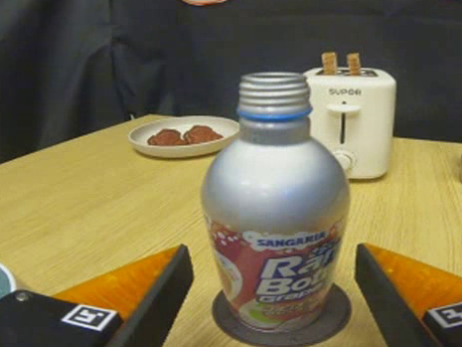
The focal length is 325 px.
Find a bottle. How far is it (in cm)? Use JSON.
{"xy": [275, 208], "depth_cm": 12.6}
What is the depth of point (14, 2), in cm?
62.7
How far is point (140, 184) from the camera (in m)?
0.451
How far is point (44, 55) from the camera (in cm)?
75.7
